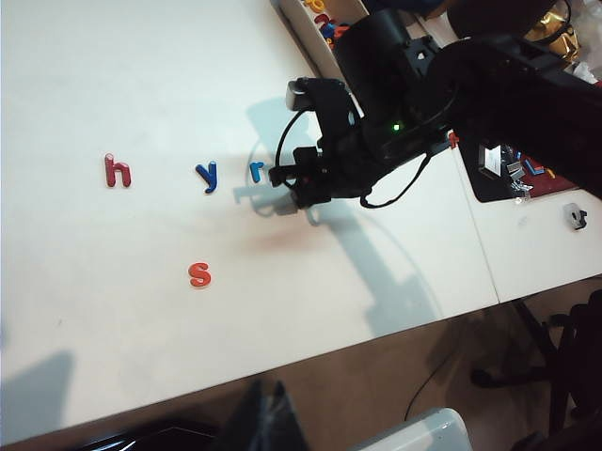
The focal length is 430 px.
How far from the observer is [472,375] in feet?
5.545

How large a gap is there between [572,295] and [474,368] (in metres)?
0.852

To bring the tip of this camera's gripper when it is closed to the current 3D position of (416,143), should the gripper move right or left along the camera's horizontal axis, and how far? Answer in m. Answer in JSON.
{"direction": "right", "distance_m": 0.093}

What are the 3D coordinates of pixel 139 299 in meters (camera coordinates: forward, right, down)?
(0.393, -0.155, 0.067)

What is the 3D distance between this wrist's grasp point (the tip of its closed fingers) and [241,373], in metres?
0.347

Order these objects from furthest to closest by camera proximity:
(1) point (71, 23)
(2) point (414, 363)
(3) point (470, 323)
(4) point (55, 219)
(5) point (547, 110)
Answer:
(3) point (470, 323), (2) point (414, 363), (1) point (71, 23), (4) point (55, 219), (5) point (547, 110)

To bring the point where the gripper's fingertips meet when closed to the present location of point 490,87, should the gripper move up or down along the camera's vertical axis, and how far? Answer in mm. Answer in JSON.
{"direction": "up", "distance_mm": 124}

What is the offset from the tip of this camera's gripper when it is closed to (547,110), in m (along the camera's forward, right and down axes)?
(0.156, 0.149, -0.106)

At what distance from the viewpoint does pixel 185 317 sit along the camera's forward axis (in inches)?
16.11

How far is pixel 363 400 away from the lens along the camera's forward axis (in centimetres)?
141.7

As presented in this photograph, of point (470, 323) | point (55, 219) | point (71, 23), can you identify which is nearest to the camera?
point (55, 219)

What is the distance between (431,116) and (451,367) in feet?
5.121

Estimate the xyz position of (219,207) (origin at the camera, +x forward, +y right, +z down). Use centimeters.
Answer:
(46.0, -9.6, -2.1)

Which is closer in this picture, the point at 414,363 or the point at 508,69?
the point at 508,69

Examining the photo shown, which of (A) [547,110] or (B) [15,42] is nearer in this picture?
(A) [547,110]

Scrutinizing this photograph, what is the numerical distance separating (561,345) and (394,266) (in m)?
1.457

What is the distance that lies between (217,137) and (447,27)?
549 mm

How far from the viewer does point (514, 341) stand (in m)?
1.876

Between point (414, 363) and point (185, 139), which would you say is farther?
point (414, 363)

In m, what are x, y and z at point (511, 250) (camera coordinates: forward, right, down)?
(0.698, 0.329, 0.039)

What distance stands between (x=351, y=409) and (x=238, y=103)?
3.829 ft

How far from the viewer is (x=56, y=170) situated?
1.276ft

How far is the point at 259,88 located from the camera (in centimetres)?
53.3

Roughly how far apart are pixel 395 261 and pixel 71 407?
389 mm

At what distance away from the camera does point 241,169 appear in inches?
19.19

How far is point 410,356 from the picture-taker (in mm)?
1568

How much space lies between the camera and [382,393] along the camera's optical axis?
4.797ft
